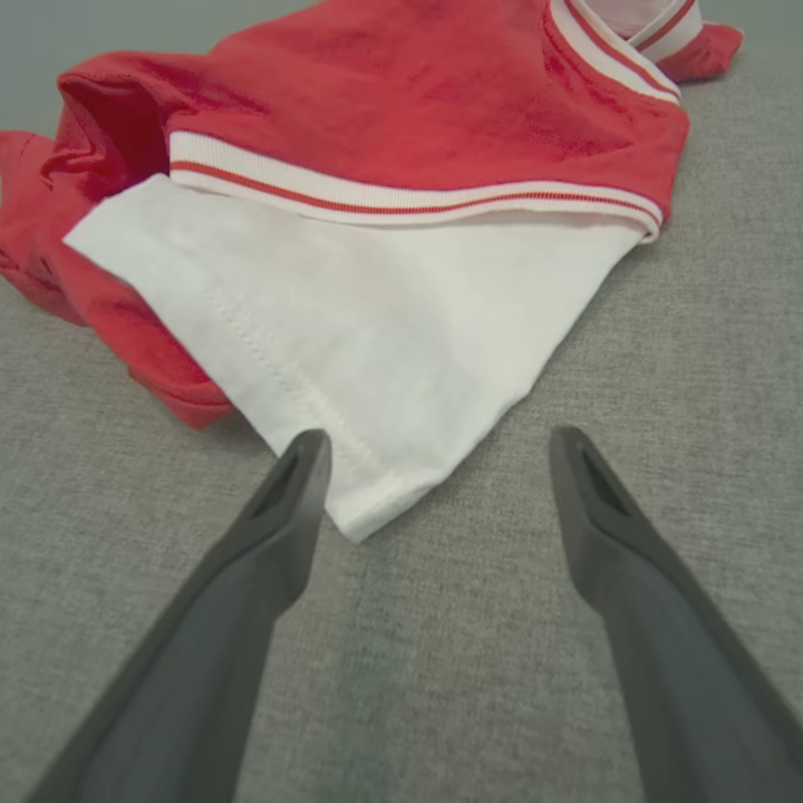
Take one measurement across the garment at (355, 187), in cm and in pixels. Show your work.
Physical size ≈ 14.5 cm
Opposite edges: (187, 56), (556, 344)
Apparent size = √((556 - 187)² + (344 - 56)²) = 468 px
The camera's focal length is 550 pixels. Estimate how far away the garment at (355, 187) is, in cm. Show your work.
Distance from the camera = focal length × physical size / apparent size = 550 × 14.5 / 468 = 17.0 cm
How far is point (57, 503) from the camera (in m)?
0.159
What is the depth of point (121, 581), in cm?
13.5
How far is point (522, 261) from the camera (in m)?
0.167
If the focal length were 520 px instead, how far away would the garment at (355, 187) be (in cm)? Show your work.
Distance from the camera = focal length × physical size / apparent size = 520 × 14.5 / 468 = 16.1 cm
